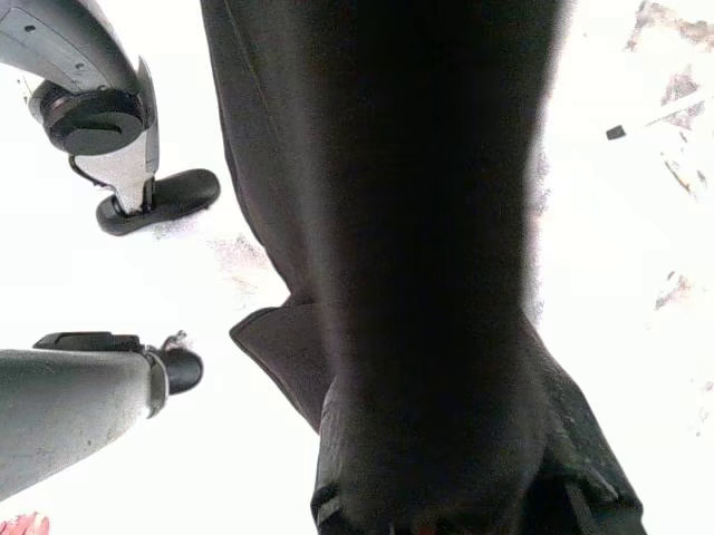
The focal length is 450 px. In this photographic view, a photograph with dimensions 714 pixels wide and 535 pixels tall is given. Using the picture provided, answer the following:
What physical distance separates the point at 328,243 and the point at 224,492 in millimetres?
681

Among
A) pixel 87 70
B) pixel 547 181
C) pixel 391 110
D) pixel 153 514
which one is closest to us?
pixel 391 110

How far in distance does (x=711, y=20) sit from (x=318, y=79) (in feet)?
4.570

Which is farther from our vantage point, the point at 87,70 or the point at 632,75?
the point at 632,75

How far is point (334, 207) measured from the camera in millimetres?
90

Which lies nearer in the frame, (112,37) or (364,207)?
(364,207)

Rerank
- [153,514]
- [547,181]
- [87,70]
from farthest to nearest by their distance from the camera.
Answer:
[547,181], [153,514], [87,70]

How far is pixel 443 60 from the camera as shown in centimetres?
7.1

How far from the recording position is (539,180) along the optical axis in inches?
34.27

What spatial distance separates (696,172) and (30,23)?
116.2 cm

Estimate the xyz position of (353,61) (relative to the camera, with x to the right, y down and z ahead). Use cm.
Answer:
(0.0, -3.4, 7.5)

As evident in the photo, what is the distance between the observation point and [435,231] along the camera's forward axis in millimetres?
82

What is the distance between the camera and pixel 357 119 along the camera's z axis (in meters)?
0.080

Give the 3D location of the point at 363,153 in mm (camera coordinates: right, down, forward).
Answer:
(1, -20, 82)

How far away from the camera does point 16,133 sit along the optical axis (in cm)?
68.1

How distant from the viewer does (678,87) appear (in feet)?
3.265

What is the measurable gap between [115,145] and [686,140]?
43.65 inches

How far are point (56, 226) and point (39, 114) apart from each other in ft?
1.258

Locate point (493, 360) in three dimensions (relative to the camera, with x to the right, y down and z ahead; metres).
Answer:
(0.026, 0.019, 0.085)

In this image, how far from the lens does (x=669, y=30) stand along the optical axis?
1020 mm

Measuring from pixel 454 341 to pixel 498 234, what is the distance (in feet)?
0.071

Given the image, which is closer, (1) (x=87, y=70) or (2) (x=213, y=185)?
(1) (x=87, y=70)

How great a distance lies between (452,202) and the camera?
80mm
